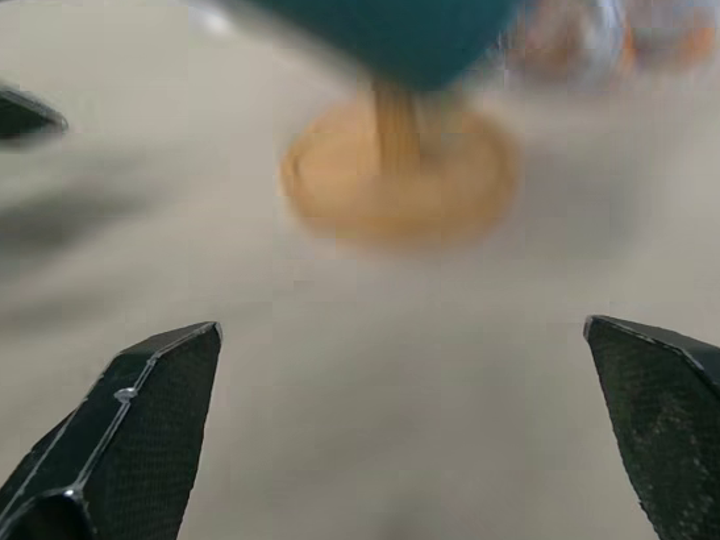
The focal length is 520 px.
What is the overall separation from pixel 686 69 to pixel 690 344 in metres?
0.29

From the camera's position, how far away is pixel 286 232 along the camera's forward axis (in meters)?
0.25

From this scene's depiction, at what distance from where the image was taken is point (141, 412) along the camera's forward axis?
0.07 meters

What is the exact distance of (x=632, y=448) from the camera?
0.275ft

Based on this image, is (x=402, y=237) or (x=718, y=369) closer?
(x=718, y=369)

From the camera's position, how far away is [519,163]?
0.27m

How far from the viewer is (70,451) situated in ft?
0.19

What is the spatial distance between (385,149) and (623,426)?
18.6 cm

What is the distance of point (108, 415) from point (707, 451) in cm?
7.6

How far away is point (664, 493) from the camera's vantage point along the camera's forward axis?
75 millimetres

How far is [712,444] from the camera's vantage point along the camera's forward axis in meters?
0.07

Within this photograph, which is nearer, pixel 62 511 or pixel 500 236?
pixel 62 511

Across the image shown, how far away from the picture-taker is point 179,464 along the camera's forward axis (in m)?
0.08

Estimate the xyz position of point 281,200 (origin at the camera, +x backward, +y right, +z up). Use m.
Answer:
(-0.273, -0.042, 0.036)

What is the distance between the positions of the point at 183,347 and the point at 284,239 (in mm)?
171

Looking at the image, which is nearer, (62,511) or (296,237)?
(62,511)

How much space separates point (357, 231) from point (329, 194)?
0.093ft

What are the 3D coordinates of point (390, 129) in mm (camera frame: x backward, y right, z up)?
(-235, 14, 63)

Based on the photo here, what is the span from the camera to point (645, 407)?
8.1 cm

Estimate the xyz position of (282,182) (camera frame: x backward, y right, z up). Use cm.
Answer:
(-28.1, -4.2, 4.7)
